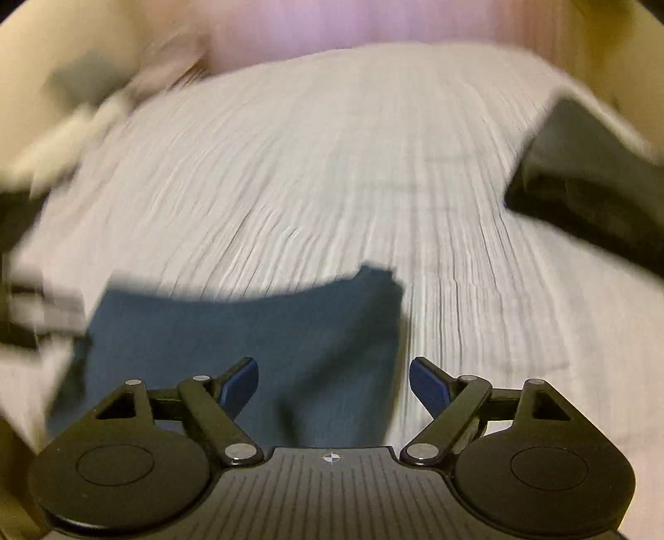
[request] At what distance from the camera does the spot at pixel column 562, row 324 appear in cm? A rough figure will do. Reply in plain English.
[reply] Maybe 18 cm.
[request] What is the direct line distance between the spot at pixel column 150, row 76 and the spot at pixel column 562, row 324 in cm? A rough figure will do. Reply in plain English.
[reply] About 182 cm, straight-line.
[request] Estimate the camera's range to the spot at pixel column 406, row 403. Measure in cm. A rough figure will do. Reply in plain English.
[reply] Depth: 18 cm.
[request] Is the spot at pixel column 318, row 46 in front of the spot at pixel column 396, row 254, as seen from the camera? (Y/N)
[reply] N
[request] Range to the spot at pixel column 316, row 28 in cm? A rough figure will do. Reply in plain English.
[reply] About 119 cm from the camera.
